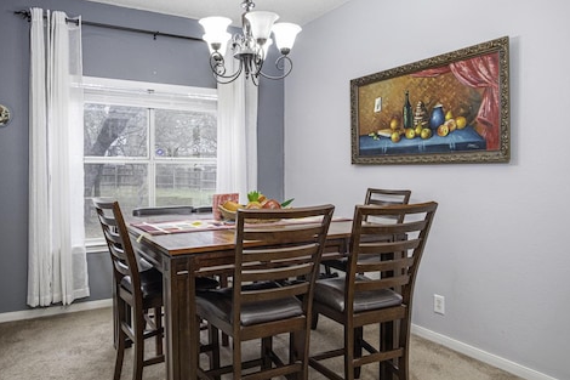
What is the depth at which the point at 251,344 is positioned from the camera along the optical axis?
2857 mm

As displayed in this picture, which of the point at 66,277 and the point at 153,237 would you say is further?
the point at 66,277

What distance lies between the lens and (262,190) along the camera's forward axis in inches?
175

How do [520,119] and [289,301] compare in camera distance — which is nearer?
[289,301]

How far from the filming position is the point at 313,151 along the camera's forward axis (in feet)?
13.6

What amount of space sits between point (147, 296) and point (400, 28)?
255 centimetres

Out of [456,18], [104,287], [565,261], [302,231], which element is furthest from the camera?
[104,287]

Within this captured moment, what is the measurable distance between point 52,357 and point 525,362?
108 inches

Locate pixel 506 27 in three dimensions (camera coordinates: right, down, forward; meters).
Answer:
(1.26, -0.93, 2.59)

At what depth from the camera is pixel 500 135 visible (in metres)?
2.60

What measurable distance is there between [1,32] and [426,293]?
3676mm

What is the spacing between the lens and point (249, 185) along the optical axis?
421 cm

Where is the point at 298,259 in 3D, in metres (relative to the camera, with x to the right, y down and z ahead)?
(0.05, 0.27, 1.71)

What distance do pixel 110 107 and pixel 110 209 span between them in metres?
1.99

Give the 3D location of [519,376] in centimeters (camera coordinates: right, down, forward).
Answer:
(129, 103, 255)

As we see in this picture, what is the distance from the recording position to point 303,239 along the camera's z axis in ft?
5.58

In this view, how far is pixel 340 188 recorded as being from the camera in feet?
12.6

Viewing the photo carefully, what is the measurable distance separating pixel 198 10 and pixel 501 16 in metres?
2.41

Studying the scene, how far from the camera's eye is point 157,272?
2.29m

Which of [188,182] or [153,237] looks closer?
[153,237]

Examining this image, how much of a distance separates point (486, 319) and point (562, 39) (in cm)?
161

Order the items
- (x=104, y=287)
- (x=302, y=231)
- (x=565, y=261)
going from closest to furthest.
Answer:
(x=302, y=231) → (x=565, y=261) → (x=104, y=287)

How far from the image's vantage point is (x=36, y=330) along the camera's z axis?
9.86 ft
